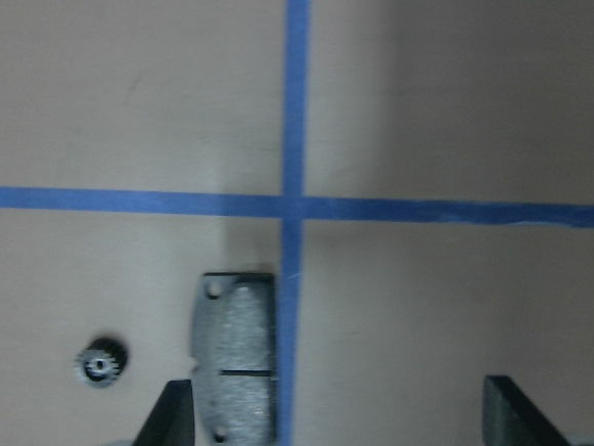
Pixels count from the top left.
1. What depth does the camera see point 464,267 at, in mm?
211mm
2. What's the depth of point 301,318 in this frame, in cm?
22.2cm
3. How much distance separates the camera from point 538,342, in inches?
8.5in
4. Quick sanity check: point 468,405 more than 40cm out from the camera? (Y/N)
N
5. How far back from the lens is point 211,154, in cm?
20.7cm
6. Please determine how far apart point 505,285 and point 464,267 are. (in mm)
20mm
